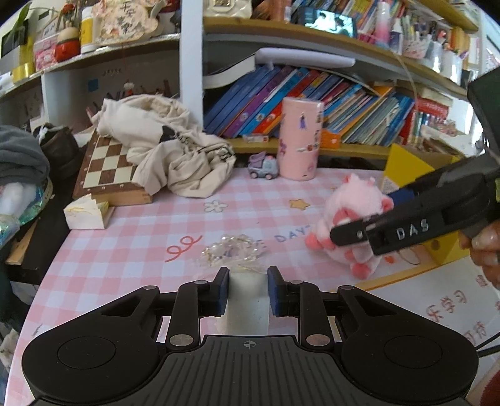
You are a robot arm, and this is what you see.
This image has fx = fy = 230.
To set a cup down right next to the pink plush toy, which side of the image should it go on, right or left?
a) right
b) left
a) right
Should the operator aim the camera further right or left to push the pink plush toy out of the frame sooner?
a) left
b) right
a) left
